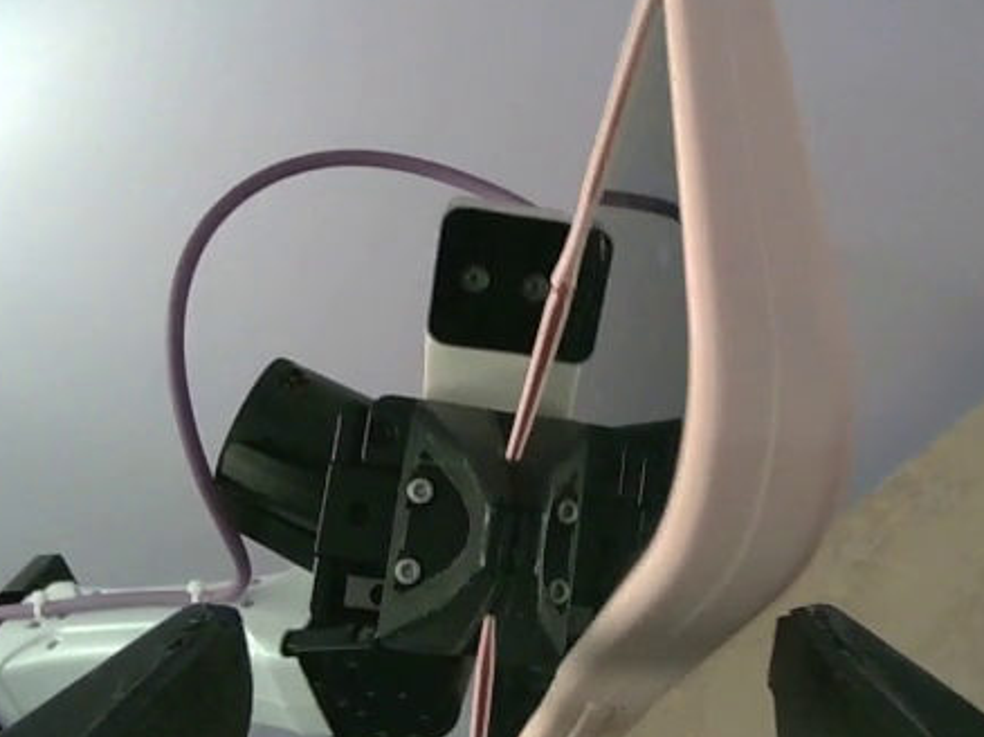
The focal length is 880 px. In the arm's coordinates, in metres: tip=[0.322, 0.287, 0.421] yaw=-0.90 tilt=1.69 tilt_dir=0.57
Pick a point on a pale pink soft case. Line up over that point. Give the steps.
Pale pink soft case: pixel (758, 490)
Going straight down, the gripper lands at: (568, 706)
Gap right in the picture ≈ 0.034 m
Gap up in the picture ≈ -0.025 m, ignoring height (the point only appears above the landing spot because of the viewpoint)
Picture right, in the arm's axes = (cos(yaw), sin(yaw)) = (cos(-0.90), sin(-0.90)) = (0.622, -0.783)
Picture up, in the arm's axes = (-sin(yaw), cos(yaw)) = (0.783, 0.622)
Move = gap right × picture right + gap up × picture up = 0.034 × (0.622, -0.783) + (-0.025) × (0.783, 0.622) = (0.002, -0.042) m
Goal = tip + move = (0.322, 0.287) + (0.002, -0.042) = (0.324, 0.245) m
Length of the move = √(0.002² + (-0.042)²) = 0.042 m
Lined up before the move (within 0.02 m)? 0.042 ≥ 0.02, so no
